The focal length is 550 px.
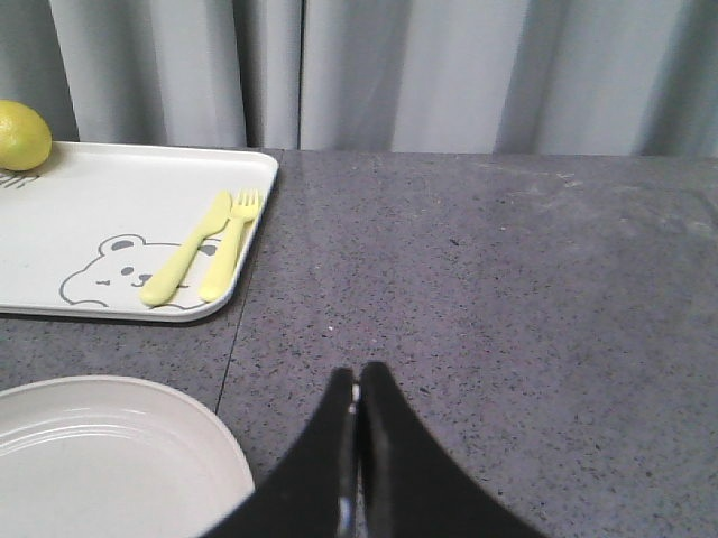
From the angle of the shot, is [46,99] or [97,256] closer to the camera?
[97,256]

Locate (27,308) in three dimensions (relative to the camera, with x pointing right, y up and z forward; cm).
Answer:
(-22.0, -3.6, 37.5)

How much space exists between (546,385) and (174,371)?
0.768 feet

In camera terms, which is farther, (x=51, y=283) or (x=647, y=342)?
(x=51, y=283)

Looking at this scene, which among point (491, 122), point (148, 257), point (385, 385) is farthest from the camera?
point (491, 122)

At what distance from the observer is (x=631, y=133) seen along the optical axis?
0.647m

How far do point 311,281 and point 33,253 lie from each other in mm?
222

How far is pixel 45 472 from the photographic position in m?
0.286

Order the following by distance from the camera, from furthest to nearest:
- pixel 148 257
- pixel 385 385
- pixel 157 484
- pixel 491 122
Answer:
pixel 491 122 > pixel 148 257 > pixel 157 484 > pixel 385 385

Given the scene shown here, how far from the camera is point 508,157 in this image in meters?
0.638

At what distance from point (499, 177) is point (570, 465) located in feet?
1.170

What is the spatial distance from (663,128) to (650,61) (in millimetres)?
98

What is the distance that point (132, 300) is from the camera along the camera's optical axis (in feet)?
1.304

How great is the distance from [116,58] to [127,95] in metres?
0.042

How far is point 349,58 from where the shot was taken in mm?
596

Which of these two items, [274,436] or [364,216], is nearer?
[274,436]

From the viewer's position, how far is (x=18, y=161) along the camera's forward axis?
531mm

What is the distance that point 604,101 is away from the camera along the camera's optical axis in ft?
2.086

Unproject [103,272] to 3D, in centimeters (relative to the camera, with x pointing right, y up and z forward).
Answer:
(-19.1, -1.3, 42.3)

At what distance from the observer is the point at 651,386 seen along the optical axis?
351mm

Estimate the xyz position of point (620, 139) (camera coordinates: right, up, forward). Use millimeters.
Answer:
(311, 137, 653)

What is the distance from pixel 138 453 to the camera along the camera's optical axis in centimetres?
29.4

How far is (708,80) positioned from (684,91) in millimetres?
26
